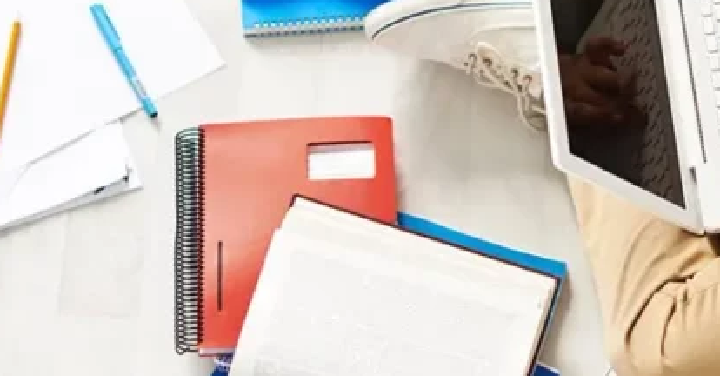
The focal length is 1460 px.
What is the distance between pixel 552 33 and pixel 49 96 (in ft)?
2.43

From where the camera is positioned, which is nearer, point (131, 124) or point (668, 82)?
point (668, 82)

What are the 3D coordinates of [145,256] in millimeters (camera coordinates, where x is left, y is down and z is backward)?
(256, 84, -1811)

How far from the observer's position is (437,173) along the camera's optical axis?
178cm

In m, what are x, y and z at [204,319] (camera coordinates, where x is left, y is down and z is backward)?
(0.18, 0.15, -1.70)

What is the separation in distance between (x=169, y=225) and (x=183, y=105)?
153 millimetres

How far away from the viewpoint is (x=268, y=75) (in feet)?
6.08

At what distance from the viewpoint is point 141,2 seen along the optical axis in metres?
1.89

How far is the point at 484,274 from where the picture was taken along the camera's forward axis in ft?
5.40

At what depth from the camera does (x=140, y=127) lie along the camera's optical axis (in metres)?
1.85

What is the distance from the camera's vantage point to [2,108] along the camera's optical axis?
1.86 m

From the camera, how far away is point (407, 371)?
1618 millimetres

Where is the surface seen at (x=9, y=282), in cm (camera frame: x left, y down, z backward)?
(42, 12, -183)

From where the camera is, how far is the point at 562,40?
4.61 feet

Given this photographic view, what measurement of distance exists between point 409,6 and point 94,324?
55 cm

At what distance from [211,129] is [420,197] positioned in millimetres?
260

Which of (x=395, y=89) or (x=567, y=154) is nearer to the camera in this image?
(x=567, y=154)

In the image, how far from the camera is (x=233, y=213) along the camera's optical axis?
5.72ft

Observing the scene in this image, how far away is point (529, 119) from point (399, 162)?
0.56ft

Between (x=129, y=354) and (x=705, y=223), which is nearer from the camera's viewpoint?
(x=705, y=223)

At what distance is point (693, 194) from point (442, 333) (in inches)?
13.3
